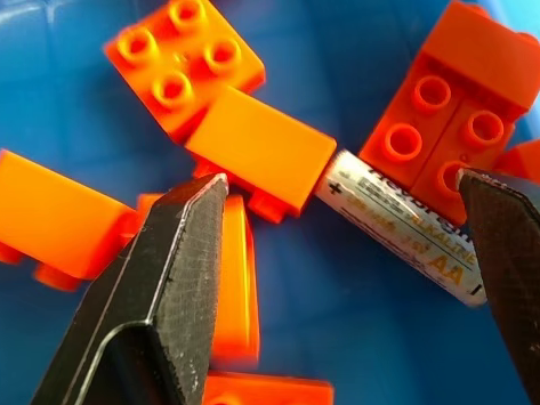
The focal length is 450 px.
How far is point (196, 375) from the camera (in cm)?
7.2
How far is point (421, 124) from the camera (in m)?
0.112
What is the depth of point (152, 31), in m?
0.118
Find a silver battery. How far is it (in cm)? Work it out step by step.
Pixel: (362, 194)
Endpoints: (394, 252), (426, 206)
Apparent span = √((426 − 394)² + (252 − 206)²) = 56 px
Actual span ≈ 1.4 cm
Depth = focal length × actual span / apparent span = 450 × 1.4 / 56 = 11.2 cm
